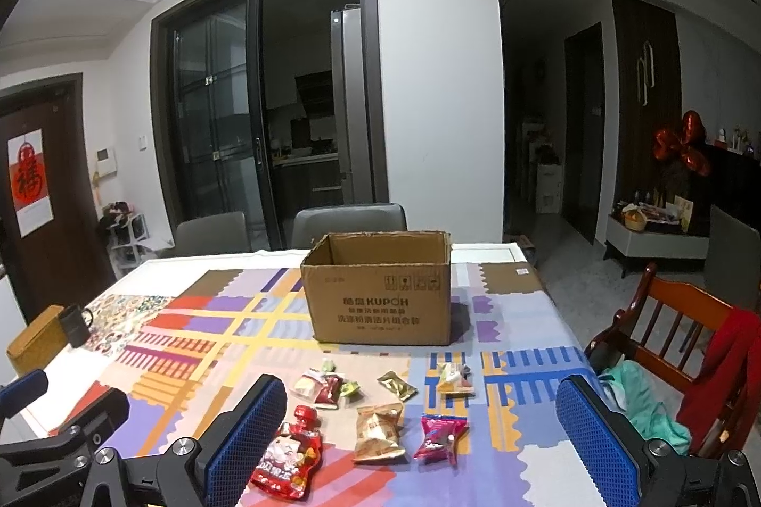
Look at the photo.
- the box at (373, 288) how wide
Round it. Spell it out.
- twenty-three centimetres
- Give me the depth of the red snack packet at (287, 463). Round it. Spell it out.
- thirty-two centimetres
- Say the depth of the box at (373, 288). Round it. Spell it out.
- forty-nine centimetres
